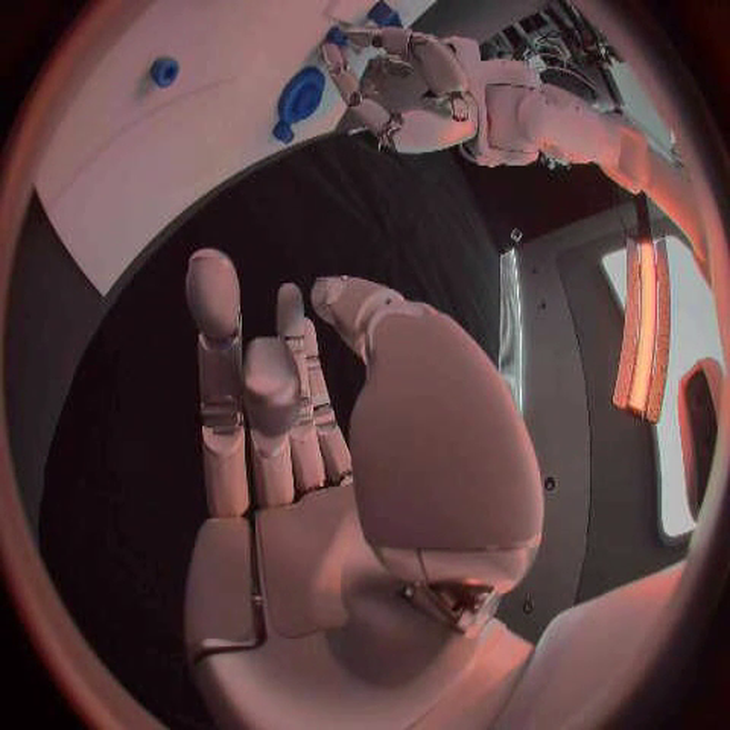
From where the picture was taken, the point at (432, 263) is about 120.6cm away.
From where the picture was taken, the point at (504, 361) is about 246.0cm away.
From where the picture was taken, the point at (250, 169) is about 19.2cm away.
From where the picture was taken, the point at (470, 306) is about 167.3cm away.
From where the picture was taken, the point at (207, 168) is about 12.8cm away.
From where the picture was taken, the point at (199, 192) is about 14.2cm away.
